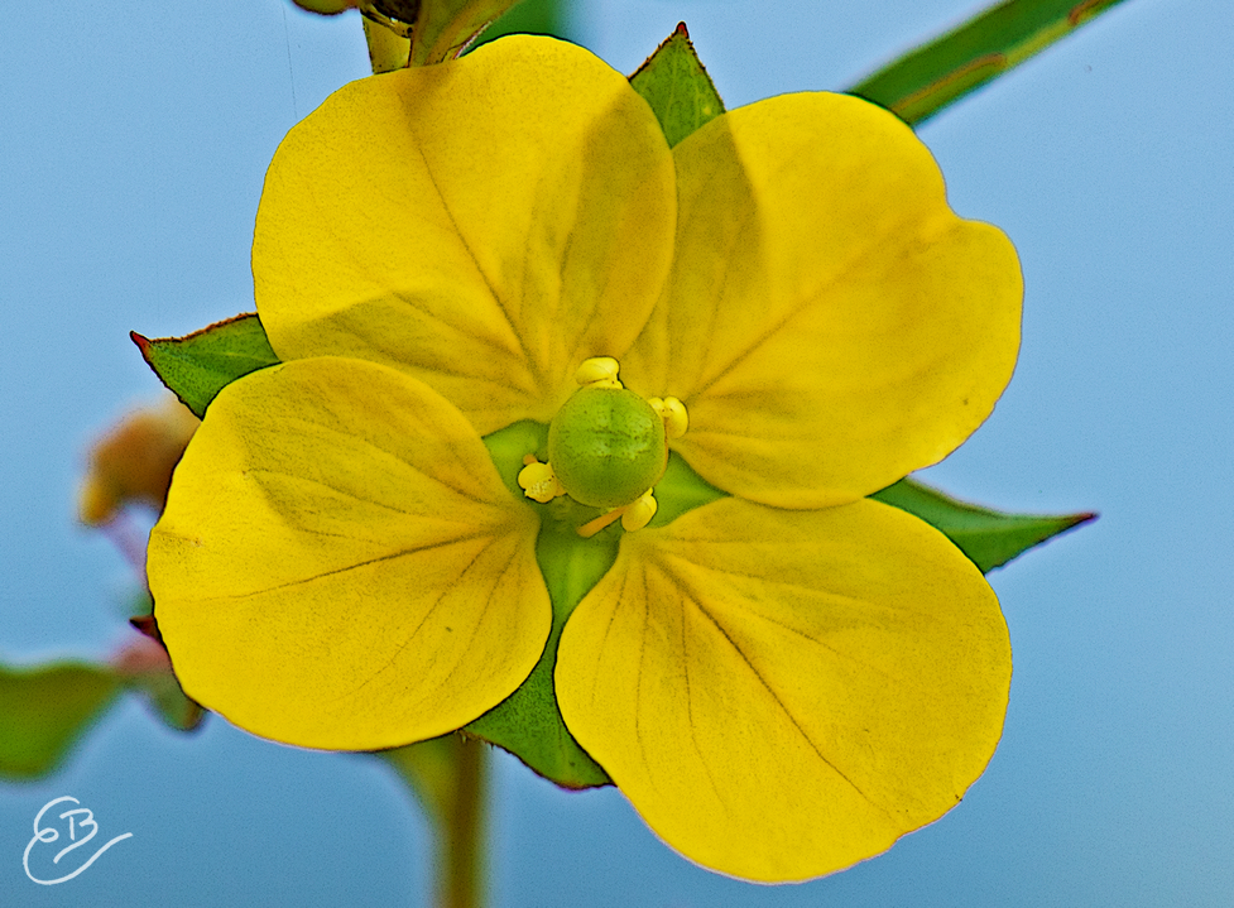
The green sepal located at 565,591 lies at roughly 2.0 inches from the camera.
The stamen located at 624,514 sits 1.9 inches from the camera.
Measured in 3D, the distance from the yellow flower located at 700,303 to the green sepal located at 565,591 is 0.3 inches.
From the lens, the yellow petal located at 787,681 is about 1.9 inches away.
